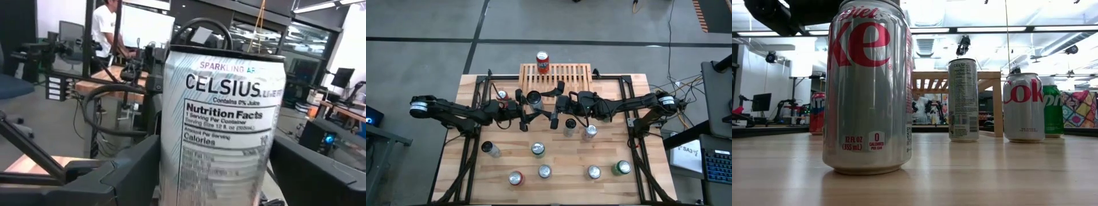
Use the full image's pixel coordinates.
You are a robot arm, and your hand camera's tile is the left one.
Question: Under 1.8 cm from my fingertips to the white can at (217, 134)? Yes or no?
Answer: No

